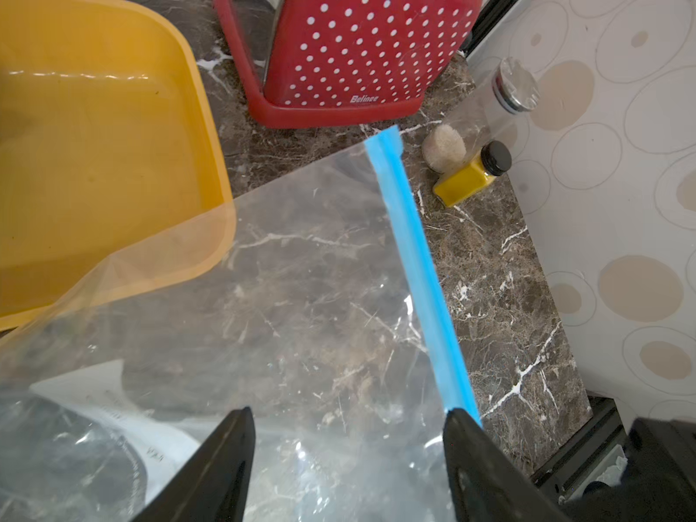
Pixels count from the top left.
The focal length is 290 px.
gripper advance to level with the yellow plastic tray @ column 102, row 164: 0.232m
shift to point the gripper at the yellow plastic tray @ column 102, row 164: left 0.238m; up 0.038m
